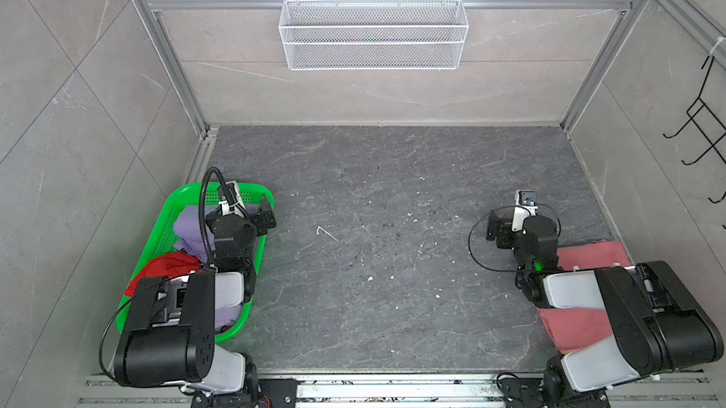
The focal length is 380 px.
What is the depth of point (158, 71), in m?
1.05
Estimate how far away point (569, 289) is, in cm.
63.1
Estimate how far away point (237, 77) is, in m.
1.13
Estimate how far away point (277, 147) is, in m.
1.17
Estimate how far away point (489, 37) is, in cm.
103.3
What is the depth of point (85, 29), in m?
0.76
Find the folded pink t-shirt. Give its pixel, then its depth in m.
(568, 328), 0.803 m
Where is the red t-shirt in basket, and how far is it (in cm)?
(165, 266), 82.1 cm
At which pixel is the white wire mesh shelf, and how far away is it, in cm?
(399, 38), 89.9 cm
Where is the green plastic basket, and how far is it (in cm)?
(161, 235), 90.1 cm
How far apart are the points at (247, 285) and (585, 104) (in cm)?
107.8
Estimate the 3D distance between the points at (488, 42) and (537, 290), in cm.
65.2
